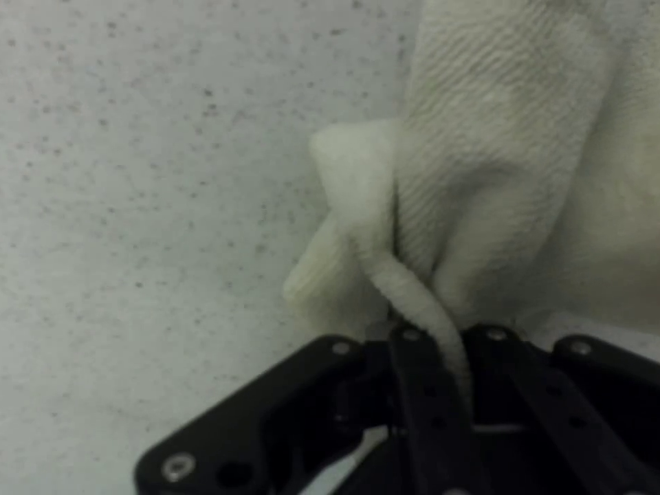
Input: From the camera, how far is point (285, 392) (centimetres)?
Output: about 10.4 cm
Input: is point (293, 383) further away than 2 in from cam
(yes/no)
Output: yes
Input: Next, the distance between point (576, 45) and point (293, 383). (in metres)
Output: about 0.109 m
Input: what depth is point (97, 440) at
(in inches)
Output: about 8.3 in
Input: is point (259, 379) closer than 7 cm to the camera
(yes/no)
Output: no
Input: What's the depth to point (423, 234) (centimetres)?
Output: about 14.1 cm
